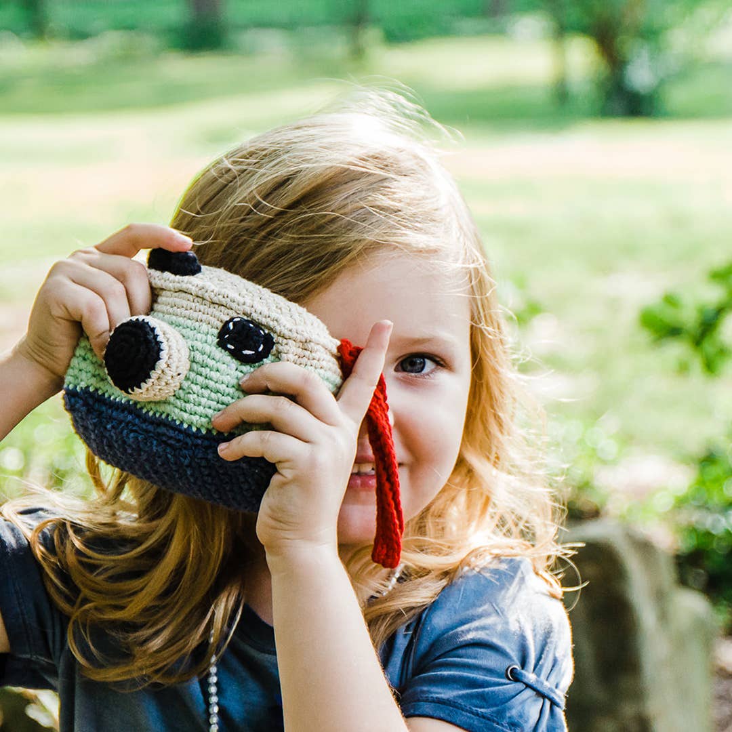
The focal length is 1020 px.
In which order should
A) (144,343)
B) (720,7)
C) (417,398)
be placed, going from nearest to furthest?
(144,343) → (417,398) → (720,7)

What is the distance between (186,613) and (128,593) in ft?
0.35

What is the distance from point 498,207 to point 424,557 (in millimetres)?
7446

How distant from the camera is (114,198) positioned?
920 cm

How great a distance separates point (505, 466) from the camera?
1.97 metres

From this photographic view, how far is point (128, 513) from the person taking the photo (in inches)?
71.7

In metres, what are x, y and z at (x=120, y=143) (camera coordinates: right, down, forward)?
(-2.91, -2.64, 12.05)

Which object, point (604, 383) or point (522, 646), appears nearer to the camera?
point (522, 646)

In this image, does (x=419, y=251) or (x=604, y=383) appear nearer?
(x=419, y=251)

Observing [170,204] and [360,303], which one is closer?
[360,303]

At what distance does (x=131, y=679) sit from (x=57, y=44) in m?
20.9

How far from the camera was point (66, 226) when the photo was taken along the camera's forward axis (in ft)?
27.3

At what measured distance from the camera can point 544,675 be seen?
1.60 m

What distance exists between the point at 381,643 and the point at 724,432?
3286 mm

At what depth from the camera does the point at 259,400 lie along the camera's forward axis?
134 cm

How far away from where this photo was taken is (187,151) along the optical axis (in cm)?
1120

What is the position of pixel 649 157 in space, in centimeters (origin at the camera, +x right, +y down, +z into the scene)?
(304, -223, 1091)

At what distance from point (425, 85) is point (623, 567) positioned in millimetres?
14417

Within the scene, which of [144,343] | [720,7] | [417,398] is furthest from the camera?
[720,7]

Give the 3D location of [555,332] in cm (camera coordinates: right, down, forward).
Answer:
(113, -20, 605)

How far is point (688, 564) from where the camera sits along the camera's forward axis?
3.75 meters

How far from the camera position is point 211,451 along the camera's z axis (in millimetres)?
1361

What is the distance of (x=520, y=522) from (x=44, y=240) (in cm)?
663
